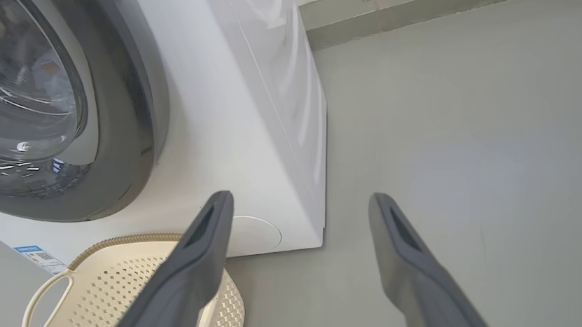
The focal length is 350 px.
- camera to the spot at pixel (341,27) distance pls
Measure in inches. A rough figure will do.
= 36
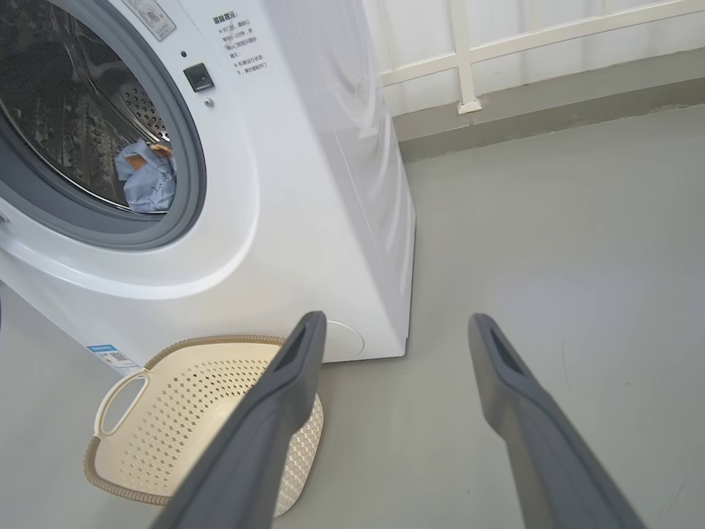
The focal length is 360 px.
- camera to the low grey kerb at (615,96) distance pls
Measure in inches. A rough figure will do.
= 31
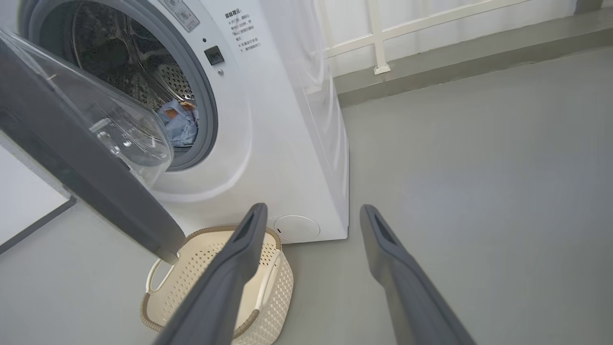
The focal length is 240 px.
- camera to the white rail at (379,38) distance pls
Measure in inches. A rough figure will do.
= 35
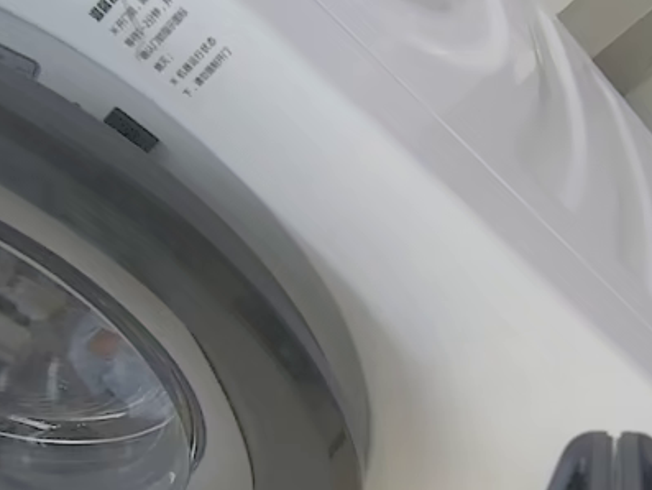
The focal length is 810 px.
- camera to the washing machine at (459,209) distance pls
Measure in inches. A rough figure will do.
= 14
